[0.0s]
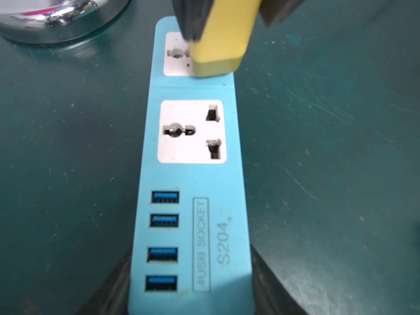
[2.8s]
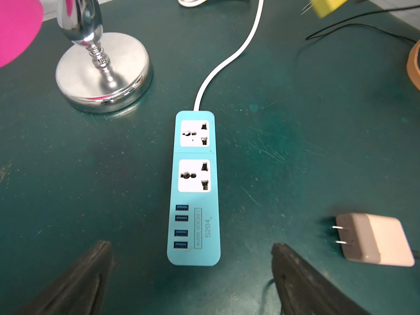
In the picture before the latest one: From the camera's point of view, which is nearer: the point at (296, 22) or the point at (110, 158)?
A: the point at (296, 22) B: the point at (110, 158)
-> B
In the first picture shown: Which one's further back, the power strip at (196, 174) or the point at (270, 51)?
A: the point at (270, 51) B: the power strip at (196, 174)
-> A
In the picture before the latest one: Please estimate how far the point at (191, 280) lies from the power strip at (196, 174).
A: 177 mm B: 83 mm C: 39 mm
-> C
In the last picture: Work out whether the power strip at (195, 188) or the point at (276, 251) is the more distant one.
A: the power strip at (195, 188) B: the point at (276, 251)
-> A
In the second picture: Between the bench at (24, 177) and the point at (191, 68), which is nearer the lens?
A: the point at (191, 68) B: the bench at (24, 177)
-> B
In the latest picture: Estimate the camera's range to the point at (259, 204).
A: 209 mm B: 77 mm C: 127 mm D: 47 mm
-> A
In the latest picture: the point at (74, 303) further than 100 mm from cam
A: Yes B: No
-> B
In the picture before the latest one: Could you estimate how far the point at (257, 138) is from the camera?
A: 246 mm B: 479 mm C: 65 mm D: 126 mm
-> D
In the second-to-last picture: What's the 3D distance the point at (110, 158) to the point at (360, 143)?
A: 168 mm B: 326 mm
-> A
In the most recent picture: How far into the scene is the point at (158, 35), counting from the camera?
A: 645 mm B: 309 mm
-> B
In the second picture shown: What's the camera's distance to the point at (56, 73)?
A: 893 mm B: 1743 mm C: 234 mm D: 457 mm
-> C
